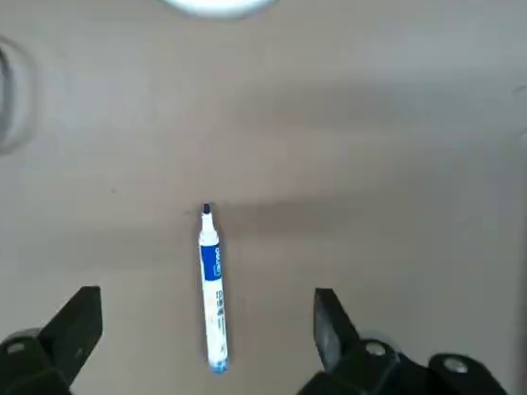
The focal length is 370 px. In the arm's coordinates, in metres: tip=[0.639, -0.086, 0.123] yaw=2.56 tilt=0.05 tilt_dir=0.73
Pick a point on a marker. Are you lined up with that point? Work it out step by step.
Marker: pixel (211, 273)
Going straight down, the gripper lands at: (222, 213)
Offset right in the picture ≈ -0.008 m
Offset up in the picture ≈ -0.042 m
Picture right, in the arm's axes = (cos(yaw), sin(yaw)) = (cos(2.56), sin(2.56)) = (-0.836, 0.549)
Picture up, in the arm's axes = (-sin(yaw), cos(yaw)) = (-0.549, -0.836)
Move = offset right * picture right + offset up * picture up = -0.008 * (-0.836, 0.549) + (-0.042) * (-0.549, -0.836) = (0.030, 0.031) m
New position = tip + move = (0.639, -0.086) + (0.030, 0.031) = (0.669, -0.055) m
Length of the move = sqrt(0.030^2 + 0.031^2) = 0.043 m
Lined up (within 0.02 m)? 0.043 >= 0.02, so no
